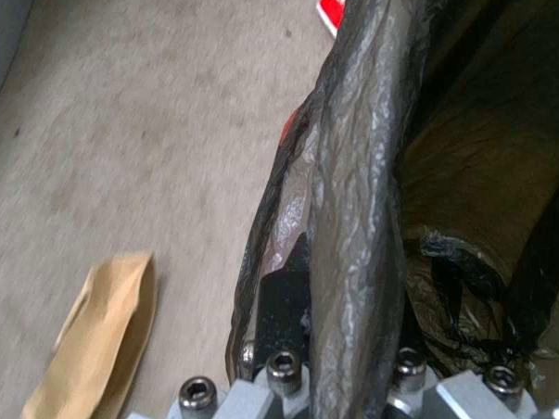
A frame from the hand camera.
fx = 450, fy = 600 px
As for point [120, 49] and point [141, 307], the farther away is point [120, 49].
From the camera's viewpoint, the farther of point [136, 308] and point [203, 177] is point [203, 177].
Straight-line distance, point [120, 49] to point [203, 177]: 33.2cm.
Point [184, 368] and point [234, 146] differ in depth, and the closer of them is point [184, 368].
